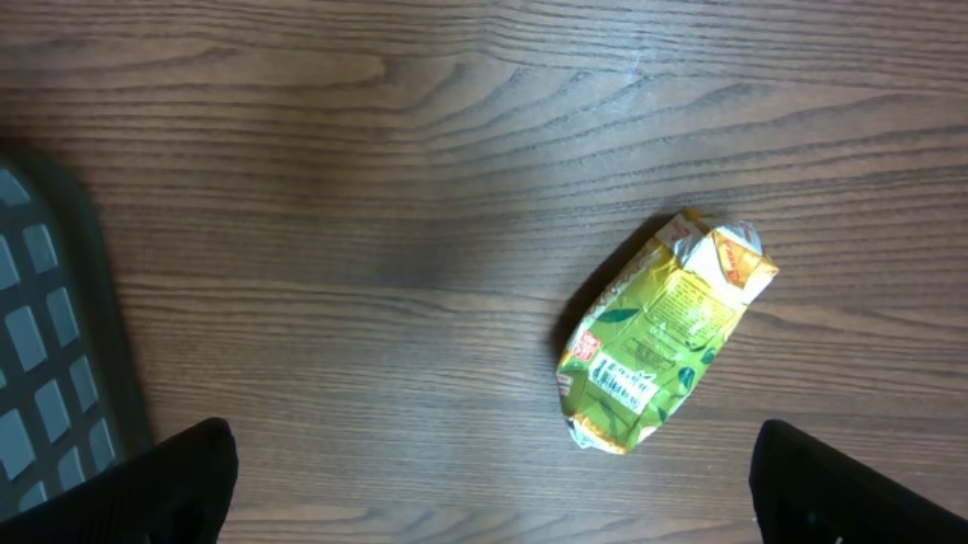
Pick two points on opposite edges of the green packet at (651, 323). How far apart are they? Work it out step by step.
Physical span ~ 6.4 cm
Opposite edges: (607, 288), (706, 367)
Span in pixels = sqrt((706 - 607)**2 + (367 - 288)**2) = 127 px
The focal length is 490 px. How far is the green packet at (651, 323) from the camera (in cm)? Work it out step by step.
Depth = focal length * physical span / span in pixels = 490 * 6.4 / 127 = 24.7 cm
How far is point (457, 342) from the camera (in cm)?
29.7
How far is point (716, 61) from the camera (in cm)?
24.5
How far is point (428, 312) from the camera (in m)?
0.29
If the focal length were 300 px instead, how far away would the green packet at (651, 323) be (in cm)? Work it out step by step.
Depth = focal length * physical span / span in pixels = 300 * 6.4 / 127 = 15.1 cm
